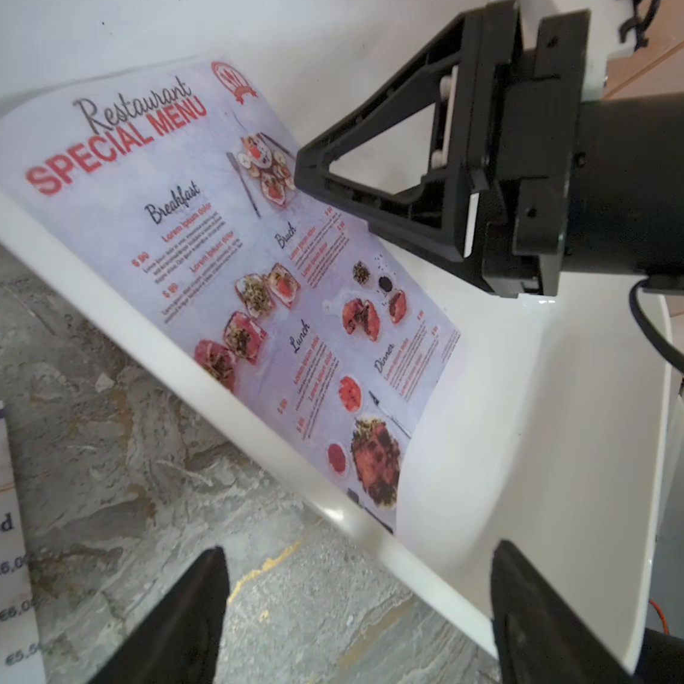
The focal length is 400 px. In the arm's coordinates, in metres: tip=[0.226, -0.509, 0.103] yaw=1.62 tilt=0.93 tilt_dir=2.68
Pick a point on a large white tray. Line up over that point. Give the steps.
Large white tray: at (104, 287)
Where the gripper would land: (242, 521)
Gap right in the image: about -0.059 m
Gap up in the image: about 0.056 m
Image right, in the arm's axes = (cos(yaw), sin(yaw)) = (cos(1.62), sin(1.62)) = (-0.049, 0.999)
Image up, in the arm's axes = (-sin(yaw), cos(yaw)) = (-0.999, -0.049)
Move = gap right * image right + gap up * image up = -0.059 * (-0.049, 0.999) + 0.056 * (-0.999, -0.049) = (-0.053, -0.062) m
New position = tip + move = (0.226, -0.509) + (-0.053, -0.062) = (0.173, -0.571) m
Length of the move = sqrt((-0.053)^2 + (-0.062)^2) = 0.082 m
Lined up before moving (within 0.02 m)? 0.082 >= 0.02, so no
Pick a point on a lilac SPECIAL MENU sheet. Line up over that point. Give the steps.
Lilac SPECIAL MENU sheet: at (228, 287)
Where the gripper would land: (242, 521)
Gap right in the image: about -0.017 m
Gap up in the image: about 0.089 m
Image right, in the arm's axes = (cos(yaw), sin(yaw)) = (cos(1.62), sin(1.62)) = (-0.049, 0.999)
Image up, in the arm's axes = (-sin(yaw), cos(yaw)) = (-0.999, -0.049)
Move = gap right * image right + gap up * image up = -0.017 * (-0.049, 0.999) + 0.089 * (-0.999, -0.049) = (-0.088, -0.021) m
New position = tip + move = (0.226, -0.509) + (-0.088, -0.021) = (0.138, -0.530) m
Length of the move = sqrt((-0.088)^2 + (-0.021)^2) = 0.090 m
Lined up before moving (within 0.02 m)? 0.090 >= 0.02, so no
